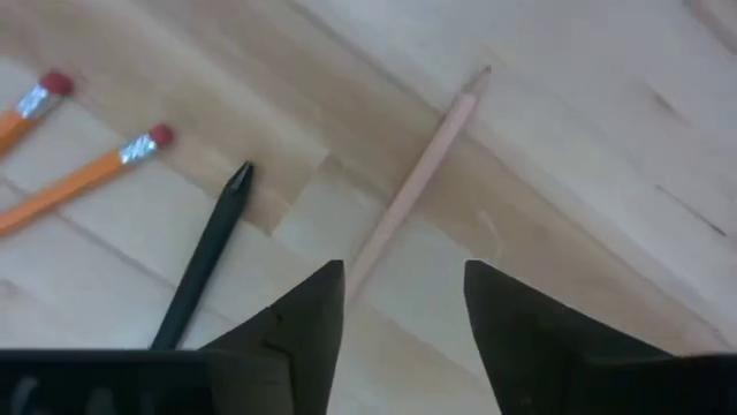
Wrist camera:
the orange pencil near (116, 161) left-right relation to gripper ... left
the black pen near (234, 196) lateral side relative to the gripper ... left
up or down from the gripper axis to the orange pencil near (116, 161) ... up
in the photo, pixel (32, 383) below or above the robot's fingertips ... below
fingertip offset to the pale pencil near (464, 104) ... right: 2.5 centimeters / up: 4.3 centimeters / forward: 4.8 centimeters
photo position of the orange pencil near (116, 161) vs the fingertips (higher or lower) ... higher
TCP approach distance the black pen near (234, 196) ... 4.1 centimeters
